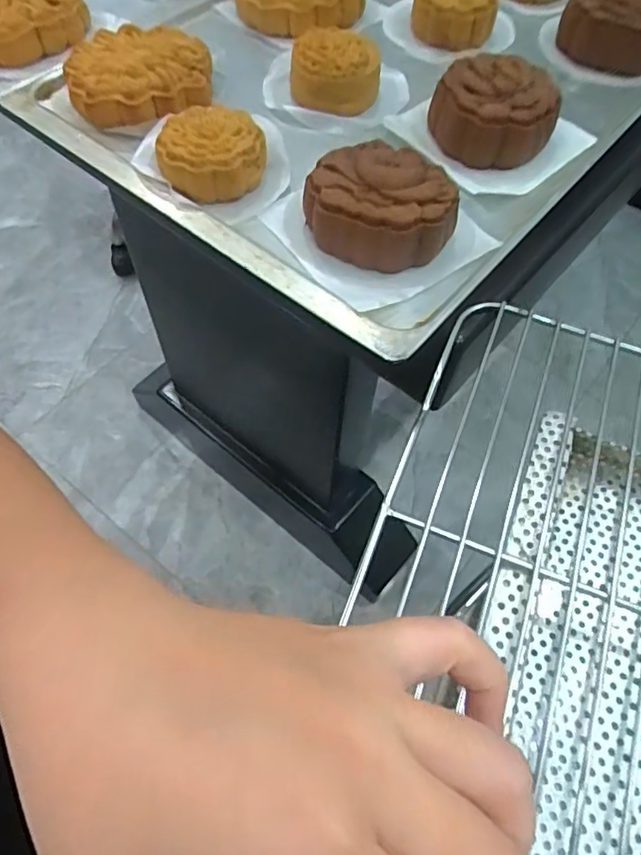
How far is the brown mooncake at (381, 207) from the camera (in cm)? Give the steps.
Edge pixels: (302, 207), (458, 207)
Real size: about 8.3 cm
Apparent size = 458 - 302 = 156 px
Focal length: about 580 px
Distance from the camera = focal length * real size / apparent size = 580 * 8.3 / 156 = 30.9 cm
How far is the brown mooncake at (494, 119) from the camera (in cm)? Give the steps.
Edge pixels: (428, 111), (559, 111)
Real size: about 8.0 cm
Apparent size = 559 - 428 = 131 px
Distance from the camera = focal length * real size / apparent size = 580 * 8.0 / 131 = 35.4 cm
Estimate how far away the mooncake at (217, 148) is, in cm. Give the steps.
Edge pixels: (155, 154), (266, 154)
Real size: about 6.4 cm
Apparent size = 266 - 155 = 111 px
Distance from the camera = focal length * real size / apparent size = 580 * 6.4 / 111 = 33.4 cm
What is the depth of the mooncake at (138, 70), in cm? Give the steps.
Edge pixels: (63, 76), (212, 76)
Real size: about 9.5 cm
Apparent size = 212 - 63 = 149 px
Distance from the camera = focal length * real size / apparent size = 580 * 9.5 / 149 = 37.0 cm
